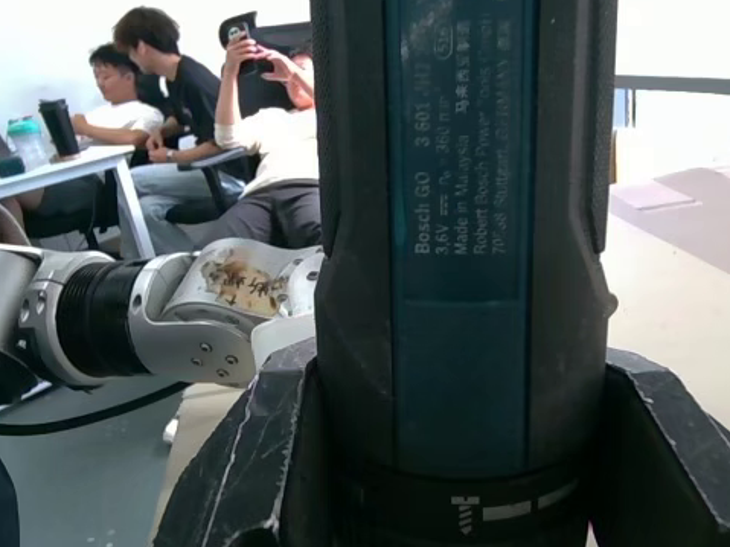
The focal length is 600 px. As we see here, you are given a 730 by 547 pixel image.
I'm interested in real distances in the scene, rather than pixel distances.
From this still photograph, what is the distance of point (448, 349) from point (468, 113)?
2.5cm

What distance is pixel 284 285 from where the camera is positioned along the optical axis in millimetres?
246

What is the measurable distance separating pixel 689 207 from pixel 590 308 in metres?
0.573

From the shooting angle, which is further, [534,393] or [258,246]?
[258,246]

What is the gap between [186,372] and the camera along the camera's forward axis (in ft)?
0.896

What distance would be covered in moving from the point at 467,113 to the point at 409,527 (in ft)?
0.160

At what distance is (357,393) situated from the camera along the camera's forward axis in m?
0.070

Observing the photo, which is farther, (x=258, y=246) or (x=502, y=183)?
(x=258, y=246)

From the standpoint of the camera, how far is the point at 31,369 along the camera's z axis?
11.56 inches

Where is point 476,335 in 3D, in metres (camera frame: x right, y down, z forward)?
(0.012, 0.007, 0.064)

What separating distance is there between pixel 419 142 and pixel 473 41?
0.036ft

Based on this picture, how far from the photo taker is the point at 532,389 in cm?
6.6

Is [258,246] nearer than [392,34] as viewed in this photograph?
No

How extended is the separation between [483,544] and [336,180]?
0.047 meters

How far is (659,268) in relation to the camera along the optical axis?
1.469ft

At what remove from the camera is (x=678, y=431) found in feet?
0.200

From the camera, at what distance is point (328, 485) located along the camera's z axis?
3.14 inches

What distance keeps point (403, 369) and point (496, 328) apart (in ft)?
0.037

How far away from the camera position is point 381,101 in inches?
2.46

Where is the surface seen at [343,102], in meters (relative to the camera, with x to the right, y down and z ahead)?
(-0.002, -0.018, 0.065)

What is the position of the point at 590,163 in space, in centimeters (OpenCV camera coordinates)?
(2.4, -1.2, 6.3)
